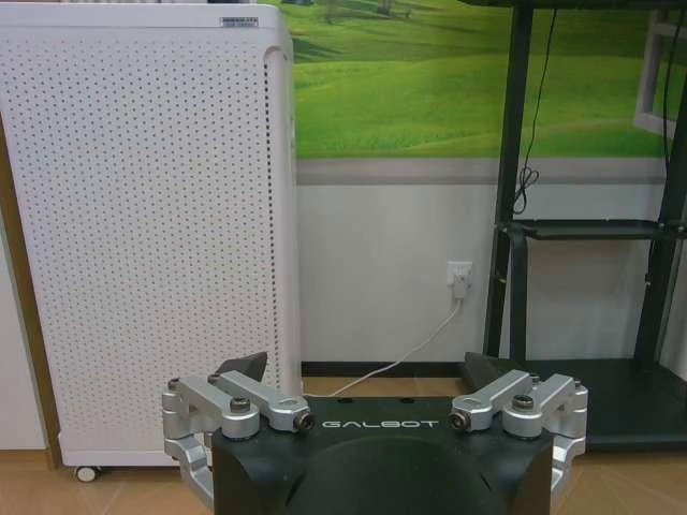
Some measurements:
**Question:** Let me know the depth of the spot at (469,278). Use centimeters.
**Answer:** Roughly 143.8 cm.

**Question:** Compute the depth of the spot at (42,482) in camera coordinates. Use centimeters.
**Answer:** About 103.6 cm.

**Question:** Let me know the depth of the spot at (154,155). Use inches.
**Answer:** Roughly 32.9 in.

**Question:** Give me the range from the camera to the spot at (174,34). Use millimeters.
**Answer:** It's about 779 mm away.

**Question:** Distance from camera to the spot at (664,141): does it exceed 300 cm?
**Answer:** no

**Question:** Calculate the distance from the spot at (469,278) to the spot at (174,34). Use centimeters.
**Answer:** Roughly 110.1 cm in a straight line.

